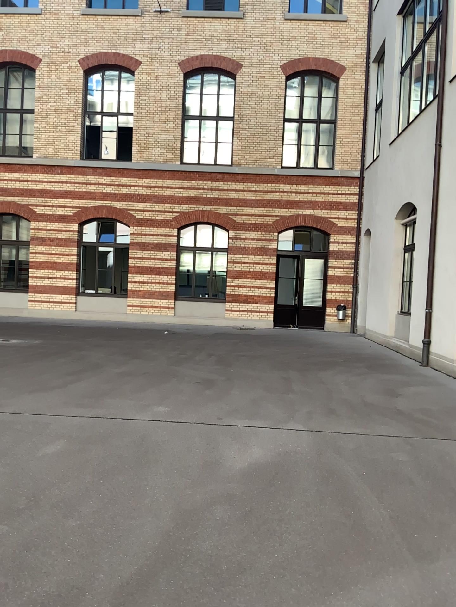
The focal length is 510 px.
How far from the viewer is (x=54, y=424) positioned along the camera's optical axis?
176 inches

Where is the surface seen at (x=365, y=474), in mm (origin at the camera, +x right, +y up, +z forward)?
(1007, -1272, 3730)

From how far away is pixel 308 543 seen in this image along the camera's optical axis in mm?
2732

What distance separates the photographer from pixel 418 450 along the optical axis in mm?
4324

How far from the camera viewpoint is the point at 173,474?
11.7 ft

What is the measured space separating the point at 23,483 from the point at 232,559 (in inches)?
61.0

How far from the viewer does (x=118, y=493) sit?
322 cm

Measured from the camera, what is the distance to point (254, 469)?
3.71 meters

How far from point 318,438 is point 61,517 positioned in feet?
7.80

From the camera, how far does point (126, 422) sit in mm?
4648

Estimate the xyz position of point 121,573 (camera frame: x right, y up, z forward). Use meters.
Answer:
(-0.51, -1.29, 2.39)

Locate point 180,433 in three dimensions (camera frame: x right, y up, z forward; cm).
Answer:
(-42, -116, 443)

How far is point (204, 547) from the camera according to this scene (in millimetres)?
2645

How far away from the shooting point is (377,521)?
3002 millimetres
